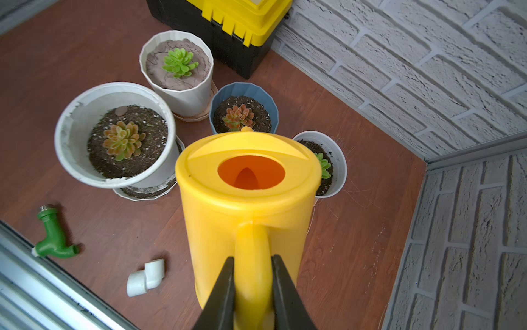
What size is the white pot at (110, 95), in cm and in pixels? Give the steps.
Actual span ≈ 17.1 cm
Edges: (114, 82), (118, 188)
Span in pixels = √((118 - 114)² + (188 - 82)²) = 106 px
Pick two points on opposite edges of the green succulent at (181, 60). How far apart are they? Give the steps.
Actual span ≈ 5.3 cm
Edges: (173, 73), (187, 52)
Span in pixels = √((187 - 173)² + (73 - 52)²) = 25 px
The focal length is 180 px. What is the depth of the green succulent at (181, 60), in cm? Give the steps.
Distance from the camera = focal length · actual span / span in pixels = 180 · 5.3 / 25 = 38.2 cm
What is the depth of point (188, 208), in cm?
9.5
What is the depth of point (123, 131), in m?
0.317
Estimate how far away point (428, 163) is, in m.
0.592
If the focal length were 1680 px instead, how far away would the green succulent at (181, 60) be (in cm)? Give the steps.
Distance from the camera = focal length · actual span / span in pixels = 1680 · 5.3 / 25 = 356.2 cm
